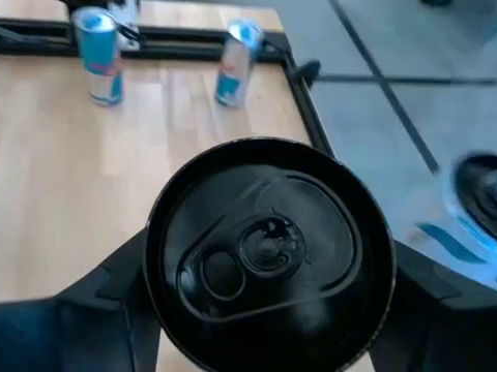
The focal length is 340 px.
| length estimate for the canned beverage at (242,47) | 13 centimeters |
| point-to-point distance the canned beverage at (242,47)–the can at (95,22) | 20 centimeters |
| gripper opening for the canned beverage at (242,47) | 4 centimeters |
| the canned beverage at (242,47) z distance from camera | 47 centimeters |
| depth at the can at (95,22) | 43 centimeters |
